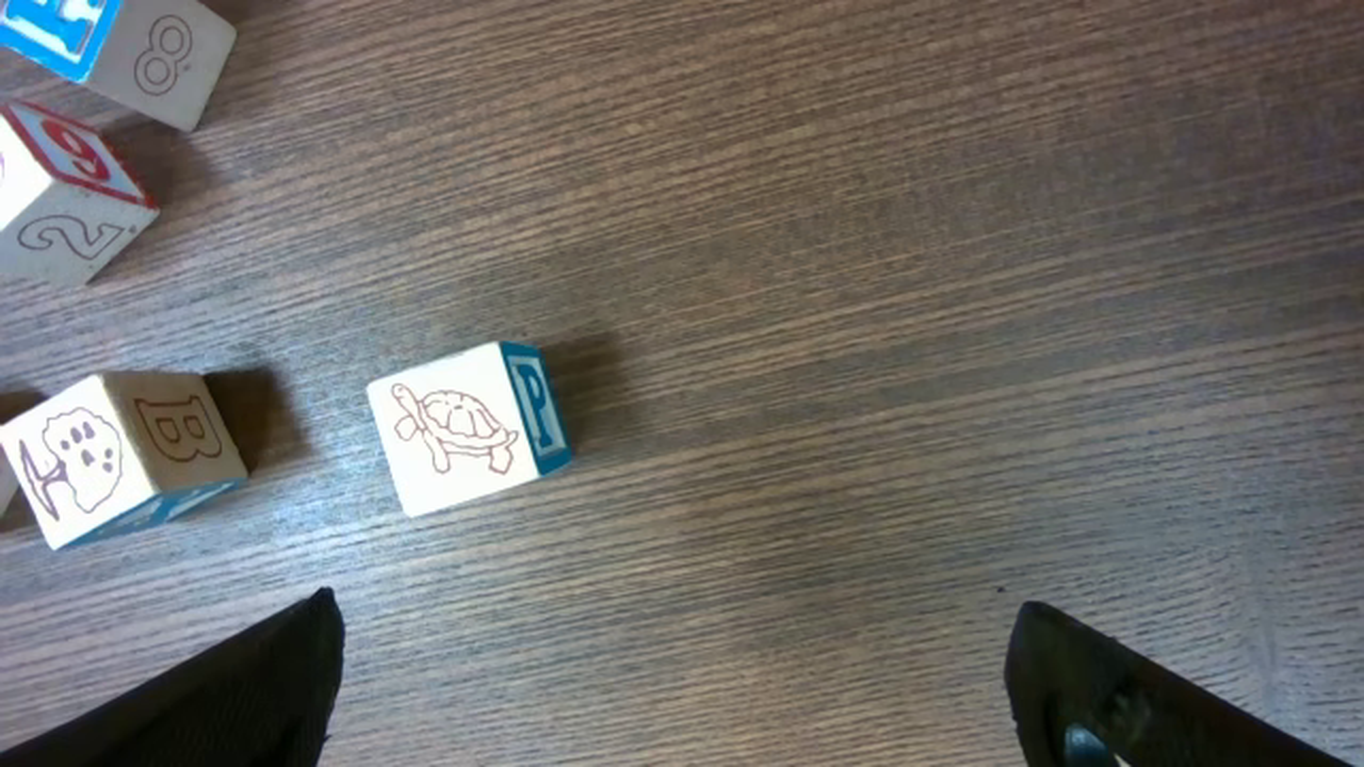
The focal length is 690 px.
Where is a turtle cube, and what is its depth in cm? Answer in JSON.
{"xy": [465, 408], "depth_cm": 14.2}
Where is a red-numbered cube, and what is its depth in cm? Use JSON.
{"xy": [77, 205], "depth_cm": 16.2}
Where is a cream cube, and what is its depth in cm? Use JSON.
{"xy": [120, 450], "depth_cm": 15.0}
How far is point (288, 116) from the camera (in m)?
0.18
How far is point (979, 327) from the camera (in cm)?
16.2
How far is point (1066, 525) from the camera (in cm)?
16.0
